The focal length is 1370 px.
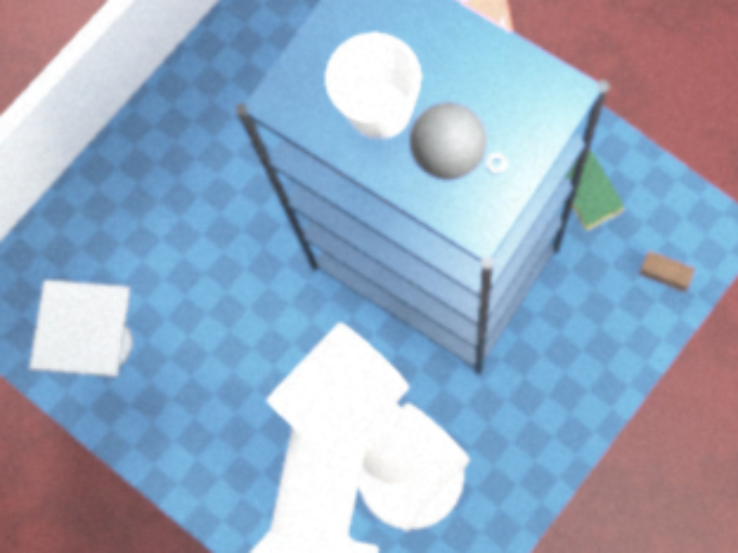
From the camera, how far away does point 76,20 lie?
263.8cm

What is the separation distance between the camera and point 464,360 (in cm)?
176.8

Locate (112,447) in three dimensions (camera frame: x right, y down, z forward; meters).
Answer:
(-0.323, 0.216, 1.788)

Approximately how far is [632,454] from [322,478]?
1136 mm

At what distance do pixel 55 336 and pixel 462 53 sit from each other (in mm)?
728

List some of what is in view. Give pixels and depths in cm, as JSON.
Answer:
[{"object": "ball", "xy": [448, 140], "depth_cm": 112.3}, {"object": "sponge", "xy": [594, 194], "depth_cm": 179.0}, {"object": "block", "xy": [668, 272], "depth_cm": 175.1}, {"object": "cup", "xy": [374, 83], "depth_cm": 120.3}]

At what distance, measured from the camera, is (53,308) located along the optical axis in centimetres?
171.1

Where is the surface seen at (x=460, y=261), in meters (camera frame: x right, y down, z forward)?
(0.089, -0.015, 1.324)

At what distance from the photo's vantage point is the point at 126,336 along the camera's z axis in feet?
5.938

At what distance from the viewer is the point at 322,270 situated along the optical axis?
5.935 ft

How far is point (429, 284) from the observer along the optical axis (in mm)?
1477

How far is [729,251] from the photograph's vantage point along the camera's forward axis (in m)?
1.789

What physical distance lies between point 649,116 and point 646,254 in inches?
32.16

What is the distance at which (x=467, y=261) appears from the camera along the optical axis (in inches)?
52.11

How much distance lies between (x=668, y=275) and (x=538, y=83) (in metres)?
0.625
